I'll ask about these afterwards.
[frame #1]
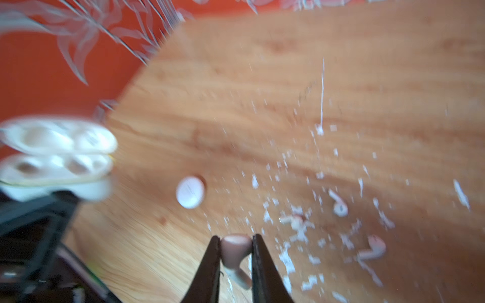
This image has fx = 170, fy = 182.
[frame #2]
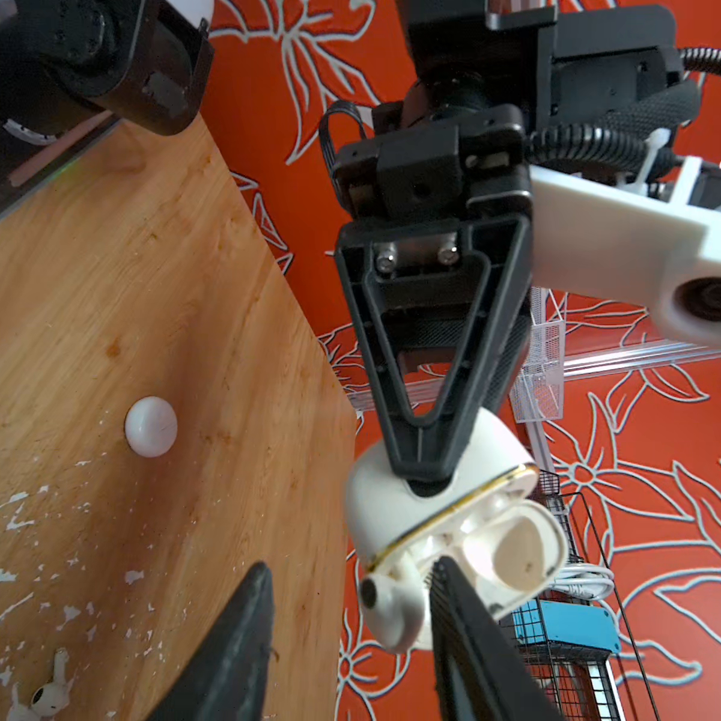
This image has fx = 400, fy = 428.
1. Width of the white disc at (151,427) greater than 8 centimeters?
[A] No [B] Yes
A
